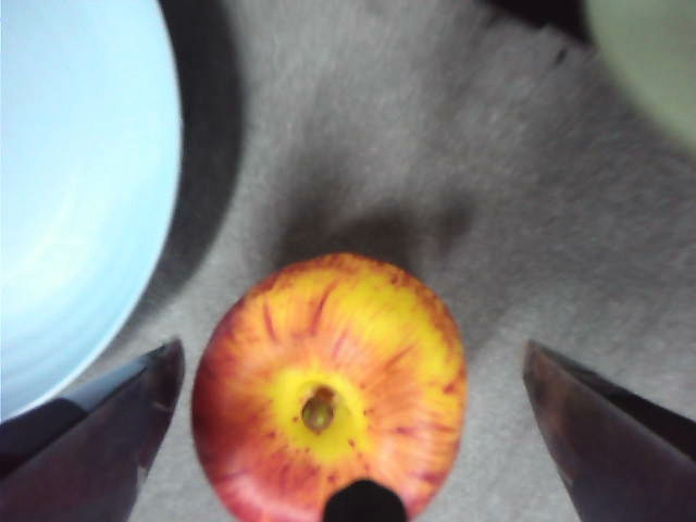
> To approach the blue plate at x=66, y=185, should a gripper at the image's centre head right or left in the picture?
Left.
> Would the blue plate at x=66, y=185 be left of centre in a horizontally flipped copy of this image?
No.
